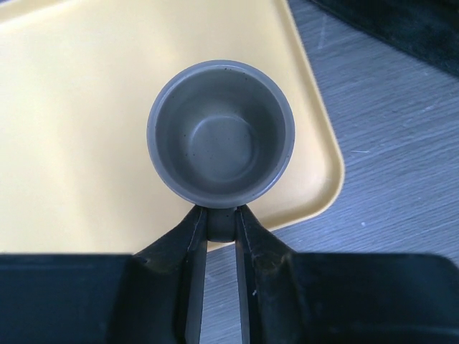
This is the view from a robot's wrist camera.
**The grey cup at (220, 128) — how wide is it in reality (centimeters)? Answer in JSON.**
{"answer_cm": 6.6}

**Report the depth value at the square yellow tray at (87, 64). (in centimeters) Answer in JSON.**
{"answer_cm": 21.4}

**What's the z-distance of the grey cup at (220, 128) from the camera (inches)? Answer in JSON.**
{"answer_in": 6.1}

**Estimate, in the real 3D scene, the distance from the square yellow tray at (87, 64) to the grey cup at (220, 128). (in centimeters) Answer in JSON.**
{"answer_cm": 13.3}

